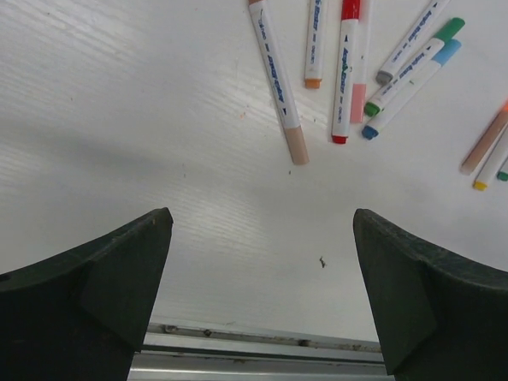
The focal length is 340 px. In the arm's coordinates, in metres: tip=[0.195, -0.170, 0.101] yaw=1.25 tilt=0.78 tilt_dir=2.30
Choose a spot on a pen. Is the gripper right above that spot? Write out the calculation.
Pen: at (258, 4)
Where the gripper would land: (206, 175)
Gap right in the image ≈ 0.038 m
Gap up in the image ≈ 0.112 m
Image right, in the arm's axes = (cos(yaw), sin(yaw)) = (cos(1.25), sin(1.25)) = (0.315, 0.949)
Image up, in the arm's axes = (-sin(yaw), cos(yaw)) = (-0.949, 0.315)
Move = gap right × image right + gap up × image up = 0.038 × (0.315, 0.949) + 0.112 × (-0.949, 0.315) = (-0.094, 0.071) m
New position = tip + move = (0.195, -0.170) + (-0.094, 0.071) = (0.101, -0.099) m
Distance to move = √((-0.094)² + 0.071²) = 0.118 m
Lined up (within 0.02 m)? 0.118 ≥ 0.02, so no
